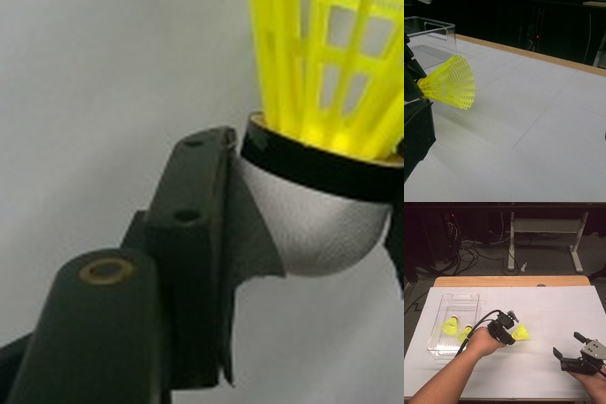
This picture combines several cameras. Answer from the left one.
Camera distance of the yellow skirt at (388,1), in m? 0.086 m
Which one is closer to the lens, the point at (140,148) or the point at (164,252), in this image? the point at (164,252)
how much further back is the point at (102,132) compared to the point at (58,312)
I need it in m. 0.074 m
